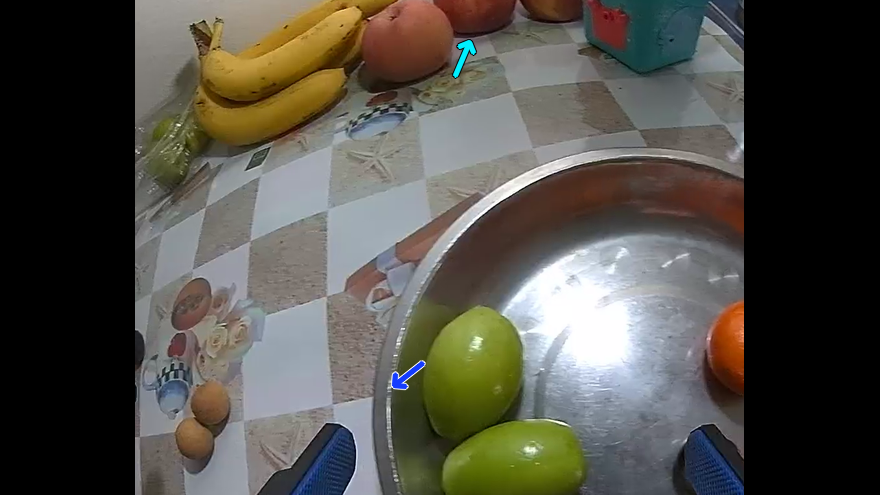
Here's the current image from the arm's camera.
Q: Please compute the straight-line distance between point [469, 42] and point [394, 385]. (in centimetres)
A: The distance is about 29.4 centimetres.
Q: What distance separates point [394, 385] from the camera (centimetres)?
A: Maybe 14.8 centimetres.
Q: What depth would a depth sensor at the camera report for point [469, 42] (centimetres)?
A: Its depth is about 32.0 centimetres.
